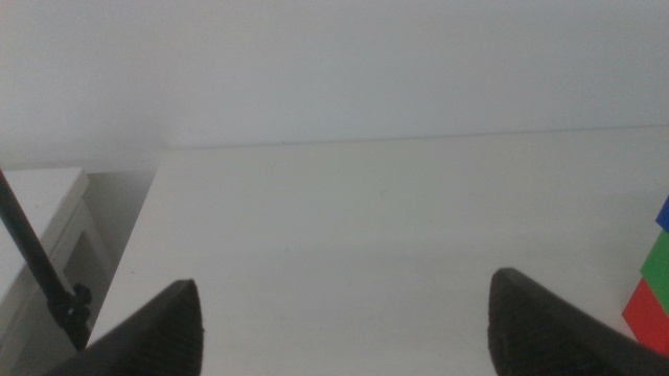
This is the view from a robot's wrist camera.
the green cube offset left or right of the fingertips: right: 26 centimeters
the green cube ahead of fingertips along the gripper's pointing direction: 24 centimeters
